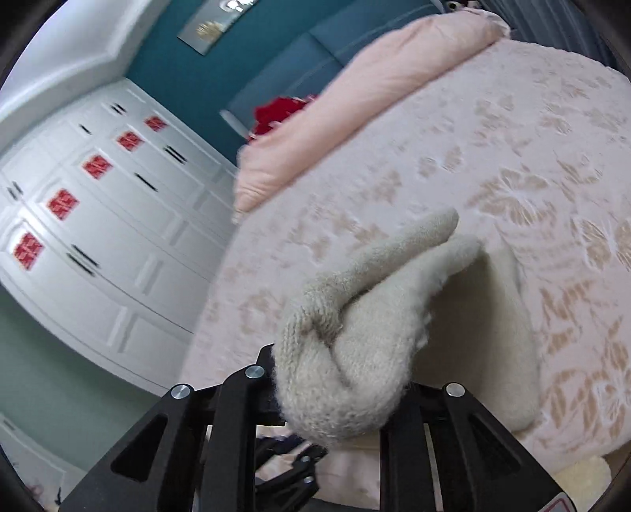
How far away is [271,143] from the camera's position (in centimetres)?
116.1

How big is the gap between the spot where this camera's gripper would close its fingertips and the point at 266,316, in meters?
0.442

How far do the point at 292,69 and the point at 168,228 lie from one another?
4.763ft

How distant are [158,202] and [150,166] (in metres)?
0.337

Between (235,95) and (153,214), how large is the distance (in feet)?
3.926

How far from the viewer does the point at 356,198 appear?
57.5 centimetres

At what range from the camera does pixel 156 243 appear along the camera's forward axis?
1366mm

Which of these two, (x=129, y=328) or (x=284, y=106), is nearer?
(x=129, y=328)

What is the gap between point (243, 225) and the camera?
45.78 inches

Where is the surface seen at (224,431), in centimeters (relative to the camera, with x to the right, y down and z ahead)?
(-2.5, 4.5, 5.1)

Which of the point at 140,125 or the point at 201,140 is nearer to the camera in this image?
the point at 140,125

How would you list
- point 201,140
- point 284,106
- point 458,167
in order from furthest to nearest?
point 201,140 → point 284,106 → point 458,167

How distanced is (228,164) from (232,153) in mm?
116

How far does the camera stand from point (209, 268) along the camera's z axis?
1.645 m

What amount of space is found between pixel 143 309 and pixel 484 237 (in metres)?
1.549

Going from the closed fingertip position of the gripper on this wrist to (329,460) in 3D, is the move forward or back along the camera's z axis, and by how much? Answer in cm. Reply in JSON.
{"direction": "forward", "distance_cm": 11.0}

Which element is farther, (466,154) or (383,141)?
(383,141)

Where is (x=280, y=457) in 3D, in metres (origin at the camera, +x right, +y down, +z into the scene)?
(-0.056, 0.294, 0.286)

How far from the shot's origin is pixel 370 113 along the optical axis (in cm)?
83.6

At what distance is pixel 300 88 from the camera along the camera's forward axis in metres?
1.428

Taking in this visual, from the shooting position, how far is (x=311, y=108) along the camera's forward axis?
1046 millimetres

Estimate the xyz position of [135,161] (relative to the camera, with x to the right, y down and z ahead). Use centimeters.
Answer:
(-138.4, -78.8, 134.8)

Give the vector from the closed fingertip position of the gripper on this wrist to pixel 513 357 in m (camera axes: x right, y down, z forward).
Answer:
(0.195, 0.056, 0.044)

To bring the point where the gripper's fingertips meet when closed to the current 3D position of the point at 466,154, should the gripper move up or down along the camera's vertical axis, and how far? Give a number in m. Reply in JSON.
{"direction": "up", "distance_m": 0.255}

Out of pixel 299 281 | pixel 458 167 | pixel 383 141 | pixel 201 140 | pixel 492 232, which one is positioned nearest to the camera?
pixel 492 232

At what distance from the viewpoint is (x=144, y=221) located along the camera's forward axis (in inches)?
52.12

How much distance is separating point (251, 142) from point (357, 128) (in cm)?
78.5
